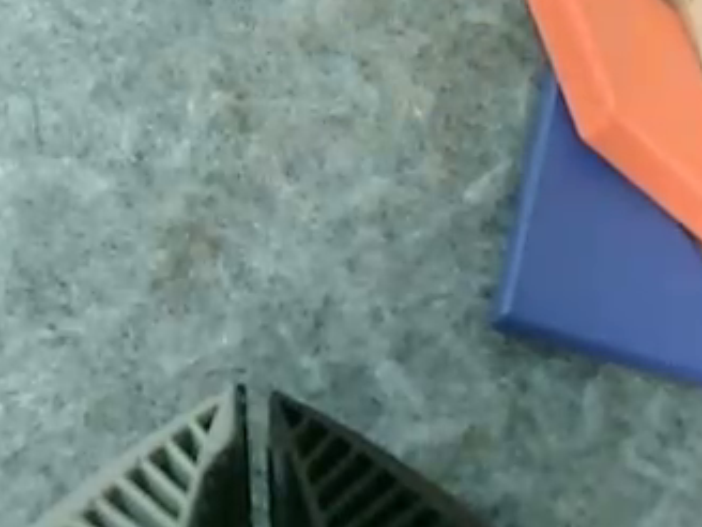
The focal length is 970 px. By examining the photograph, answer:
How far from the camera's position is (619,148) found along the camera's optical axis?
0.140 m

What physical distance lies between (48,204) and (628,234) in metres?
0.085

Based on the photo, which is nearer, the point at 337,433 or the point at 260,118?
the point at 337,433

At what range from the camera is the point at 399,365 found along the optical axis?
0.141 metres

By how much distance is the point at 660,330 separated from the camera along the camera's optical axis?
0.141 meters

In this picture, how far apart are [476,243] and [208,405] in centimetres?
4.9

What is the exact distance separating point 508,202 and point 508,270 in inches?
0.56

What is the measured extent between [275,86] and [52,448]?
0.062 m

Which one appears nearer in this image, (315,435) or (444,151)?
(315,435)

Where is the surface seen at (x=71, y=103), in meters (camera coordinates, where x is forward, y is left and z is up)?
(0.146, 0.042, 0.024)

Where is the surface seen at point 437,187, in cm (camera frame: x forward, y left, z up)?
(14.8, -1.3, 1.1)

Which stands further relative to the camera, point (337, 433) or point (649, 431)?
point (649, 431)

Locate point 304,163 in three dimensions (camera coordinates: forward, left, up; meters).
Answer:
(0.147, 0.007, 0.015)

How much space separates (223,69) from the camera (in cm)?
14.9

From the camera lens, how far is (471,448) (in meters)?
0.141

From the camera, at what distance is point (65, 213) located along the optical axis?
142mm

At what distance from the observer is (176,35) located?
15.0 cm

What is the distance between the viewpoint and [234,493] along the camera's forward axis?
0.118 m

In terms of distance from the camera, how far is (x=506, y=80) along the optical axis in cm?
15.3

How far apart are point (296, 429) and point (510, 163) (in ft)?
0.186
